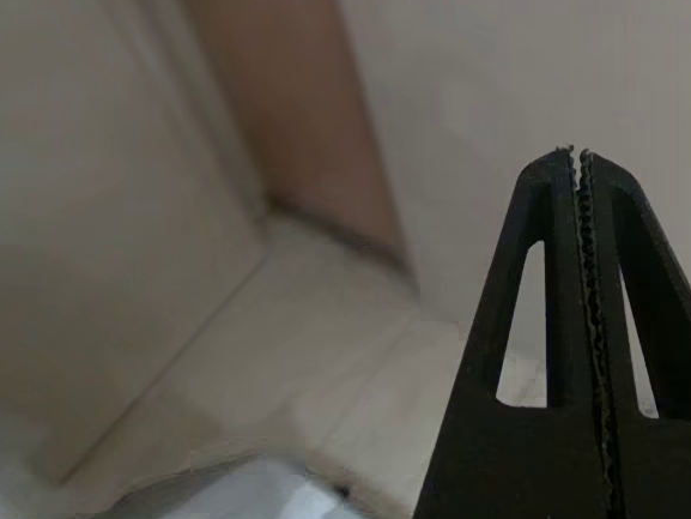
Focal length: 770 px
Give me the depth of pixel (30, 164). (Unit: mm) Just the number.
871
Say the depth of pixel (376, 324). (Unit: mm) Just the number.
1094
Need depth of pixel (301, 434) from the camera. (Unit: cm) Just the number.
106.6
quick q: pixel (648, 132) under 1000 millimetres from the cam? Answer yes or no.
yes
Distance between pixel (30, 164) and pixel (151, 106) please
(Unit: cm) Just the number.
15.3
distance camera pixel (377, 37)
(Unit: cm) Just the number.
68.4
